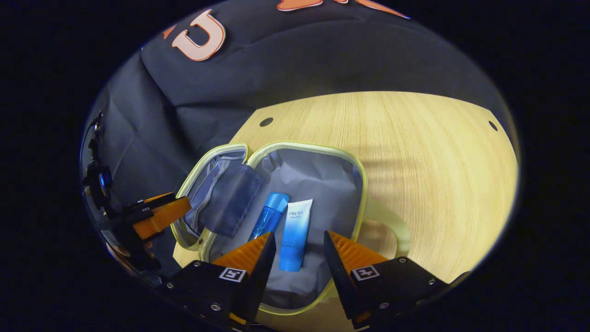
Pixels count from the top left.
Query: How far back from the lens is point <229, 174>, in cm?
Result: 32.7 cm
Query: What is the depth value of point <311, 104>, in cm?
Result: 42.5 cm
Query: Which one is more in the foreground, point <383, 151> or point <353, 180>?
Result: point <353, 180>
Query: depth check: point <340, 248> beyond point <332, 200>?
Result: no
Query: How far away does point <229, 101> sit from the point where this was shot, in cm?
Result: 48.7 cm
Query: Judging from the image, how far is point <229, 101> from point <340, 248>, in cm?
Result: 62.3 cm
